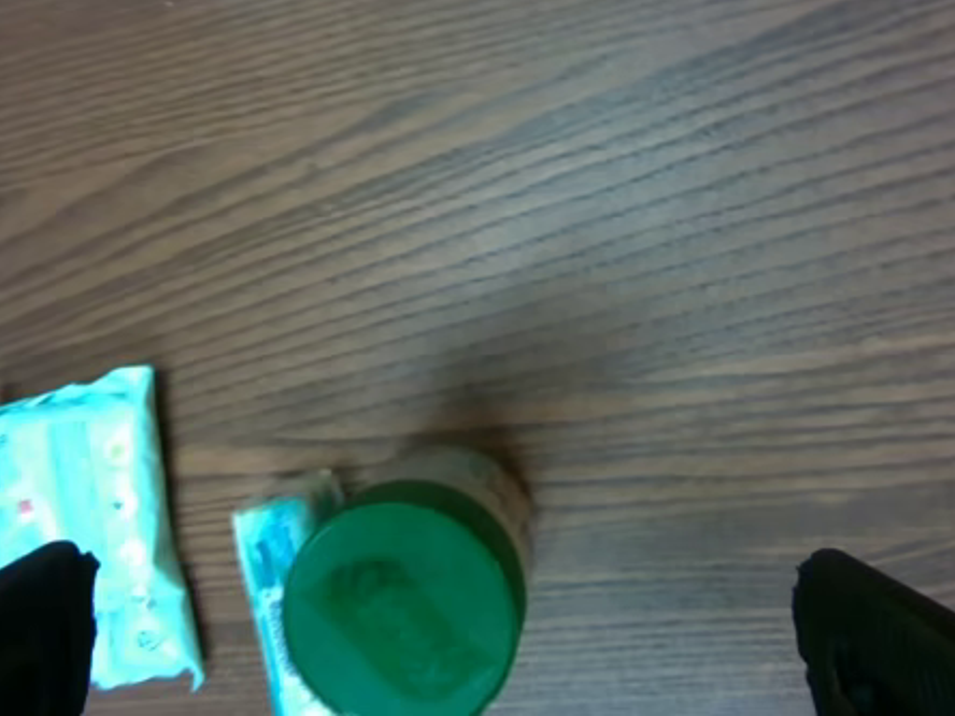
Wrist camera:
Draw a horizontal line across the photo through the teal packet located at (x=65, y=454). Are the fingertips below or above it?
below
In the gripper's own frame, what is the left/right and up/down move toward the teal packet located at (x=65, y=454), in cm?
15.2 centimetres to the left and 8.3 centimetres down
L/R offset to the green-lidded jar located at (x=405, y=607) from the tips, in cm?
1.6 centimetres to the left
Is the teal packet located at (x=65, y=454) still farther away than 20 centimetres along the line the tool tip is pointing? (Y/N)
N
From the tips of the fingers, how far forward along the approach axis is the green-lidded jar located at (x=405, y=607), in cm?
6.5 centimetres
